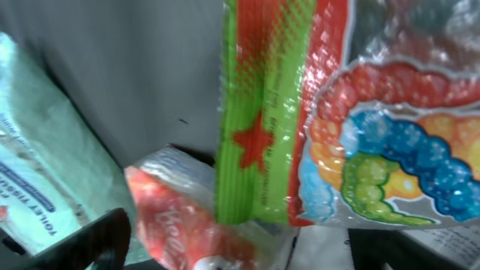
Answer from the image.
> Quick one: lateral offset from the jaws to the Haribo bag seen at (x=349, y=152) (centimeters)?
right 2.6 centimeters
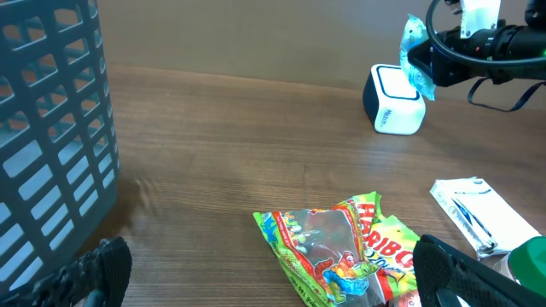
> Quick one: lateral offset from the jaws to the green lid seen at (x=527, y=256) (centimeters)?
right 22.9 centimeters
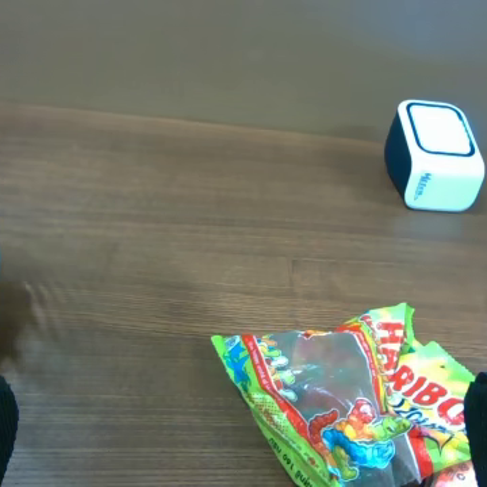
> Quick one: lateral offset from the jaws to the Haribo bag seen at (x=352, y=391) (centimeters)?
right 6.7 centimeters
